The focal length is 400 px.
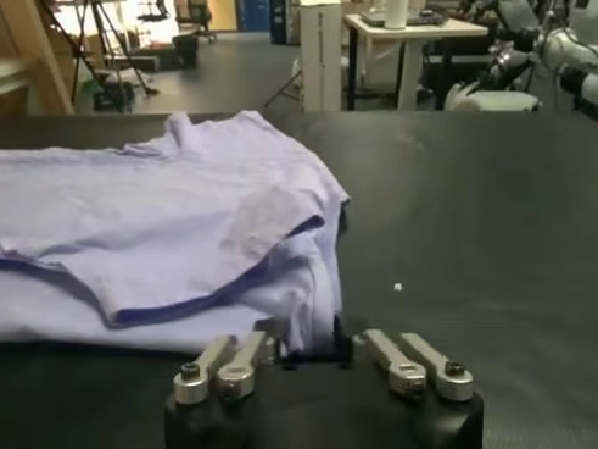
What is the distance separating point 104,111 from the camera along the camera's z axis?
334.3 centimetres

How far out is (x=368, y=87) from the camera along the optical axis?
3405 millimetres

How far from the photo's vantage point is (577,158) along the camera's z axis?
0.42 metres

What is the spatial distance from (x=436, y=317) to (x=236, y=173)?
0.23 meters

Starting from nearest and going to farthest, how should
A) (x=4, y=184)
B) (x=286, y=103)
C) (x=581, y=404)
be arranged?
1. (x=581, y=404)
2. (x=4, y=184)
3. (x=286, y=103)

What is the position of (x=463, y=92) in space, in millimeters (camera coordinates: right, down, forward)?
(1016, -816, 2504)

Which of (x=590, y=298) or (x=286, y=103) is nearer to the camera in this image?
(x=590, y=298)

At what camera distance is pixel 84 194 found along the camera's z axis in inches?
14.34

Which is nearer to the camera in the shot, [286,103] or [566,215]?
[566,215]

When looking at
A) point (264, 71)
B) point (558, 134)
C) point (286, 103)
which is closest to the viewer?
point (558, 134)

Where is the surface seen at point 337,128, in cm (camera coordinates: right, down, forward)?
(5.0, -12.3, 51.8)

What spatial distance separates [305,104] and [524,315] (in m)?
1.11

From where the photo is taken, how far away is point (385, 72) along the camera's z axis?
131.91 inches

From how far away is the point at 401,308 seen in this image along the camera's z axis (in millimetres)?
248

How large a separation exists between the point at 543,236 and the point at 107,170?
1.347 feet

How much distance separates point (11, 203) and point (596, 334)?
455 millimetres

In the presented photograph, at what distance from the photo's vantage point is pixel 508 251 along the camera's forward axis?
294 mm

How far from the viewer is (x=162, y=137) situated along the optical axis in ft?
1.56

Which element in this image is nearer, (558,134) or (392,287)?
(392,287)

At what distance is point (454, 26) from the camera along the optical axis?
127.9 cm

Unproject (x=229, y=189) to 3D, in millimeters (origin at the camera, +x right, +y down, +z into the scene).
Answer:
(-62, -31, 358)

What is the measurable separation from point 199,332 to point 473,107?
8.598ft

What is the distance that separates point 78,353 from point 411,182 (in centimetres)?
30.9
